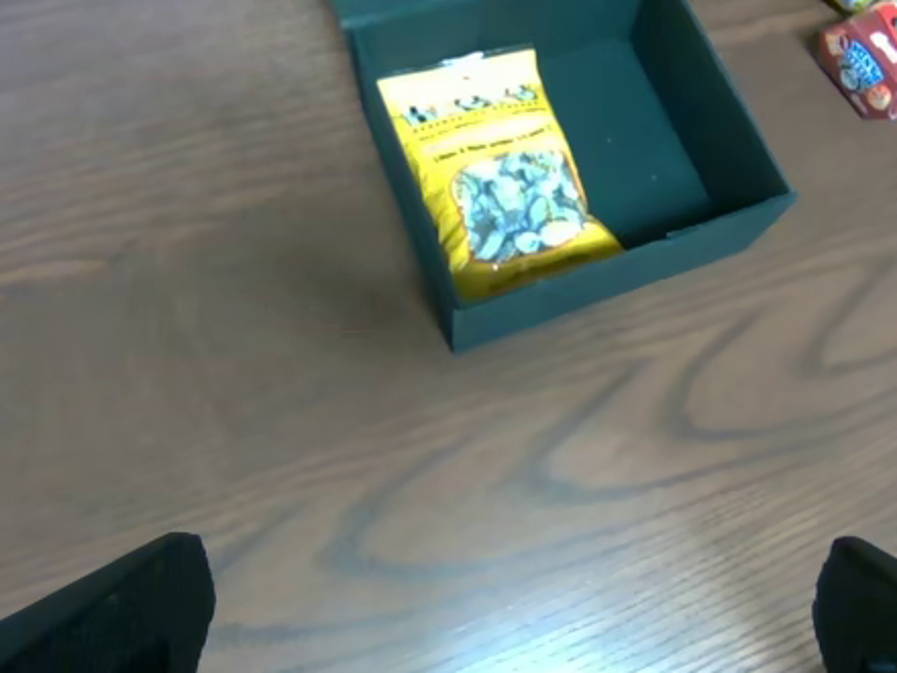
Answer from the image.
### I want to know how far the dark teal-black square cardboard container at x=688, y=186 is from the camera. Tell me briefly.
It's roughly 44.7 cm from the lens.

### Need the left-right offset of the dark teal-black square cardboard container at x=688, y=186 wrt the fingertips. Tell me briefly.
Maybe 12.0 cm to the right.

